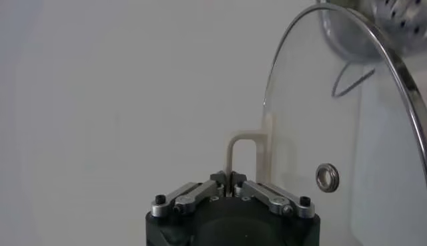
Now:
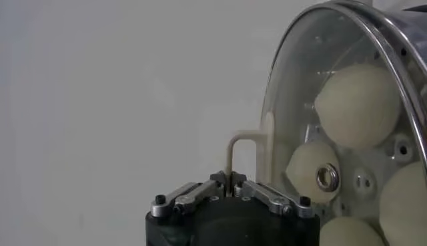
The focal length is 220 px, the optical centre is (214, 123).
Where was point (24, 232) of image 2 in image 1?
[64, 126]
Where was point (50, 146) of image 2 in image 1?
[80, 36]
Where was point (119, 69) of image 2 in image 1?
out of view
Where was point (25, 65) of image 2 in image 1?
out of view
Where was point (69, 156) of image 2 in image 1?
[99, 45]
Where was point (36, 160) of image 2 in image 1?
[67, 52]
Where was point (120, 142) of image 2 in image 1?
[150, 27]
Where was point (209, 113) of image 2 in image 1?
out of view
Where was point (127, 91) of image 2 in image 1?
out of view
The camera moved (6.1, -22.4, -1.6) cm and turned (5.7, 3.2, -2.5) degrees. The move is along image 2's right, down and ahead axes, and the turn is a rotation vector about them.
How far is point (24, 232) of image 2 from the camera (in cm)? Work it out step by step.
Match in image 1: (64, 126)
Lens distortion: small
Corrected for the turn = (64, 126) rotated by (-5.7, -3.2, 2.5) degrees = (44, 141)
Disparity in y = 141 - 232 = -91 px
Pixels from centre = 141 - 123 = 18 px
Depth = (focal length × move down - pixels from centre × move ahead) / disparity = (220 × (-22.4) - 18 × (-1.6)) / (-91) = (-4928 - (-28.8)) / (-91) = -4899.2 / (-91) = 53.8 cm
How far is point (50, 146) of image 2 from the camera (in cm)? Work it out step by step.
Match in image 1: (80, 36)
Lens distortion: small
Corrected for the turn = (80, 36) rotated by (-5.7, -3.2, 2.5) degrees = (71, 52)
Disparity in y = 52 - 146 = -94 px
Pixels from centre = 52 - 123 = -71 px
Depth = (focal length × move down - pixels from centre × move ahead) / disparity = (220 × (-22.4) - (-71) × (-1.6)) / (-94) = (-4928 - 113.6) / (-94) = -5041.6 / (-94) = 53.6 cm
